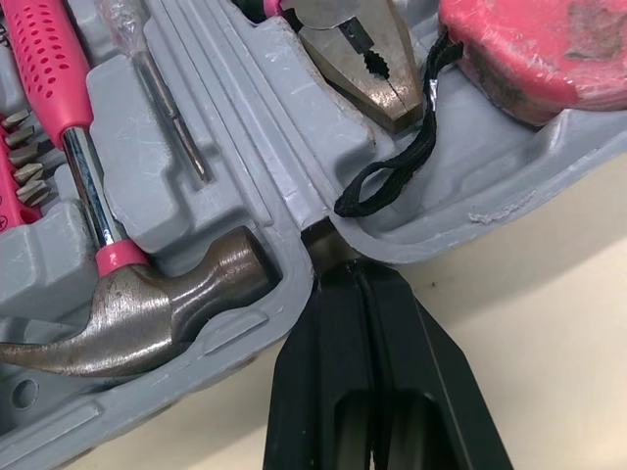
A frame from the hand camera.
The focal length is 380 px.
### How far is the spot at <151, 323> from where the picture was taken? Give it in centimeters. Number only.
9.6

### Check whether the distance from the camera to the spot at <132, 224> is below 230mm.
yes

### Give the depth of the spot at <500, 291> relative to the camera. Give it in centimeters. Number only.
9.6

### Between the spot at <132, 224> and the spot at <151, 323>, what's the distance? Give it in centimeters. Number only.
2.8

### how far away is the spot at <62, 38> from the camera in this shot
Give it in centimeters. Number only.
13.1

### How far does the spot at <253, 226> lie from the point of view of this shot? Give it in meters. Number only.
0.106

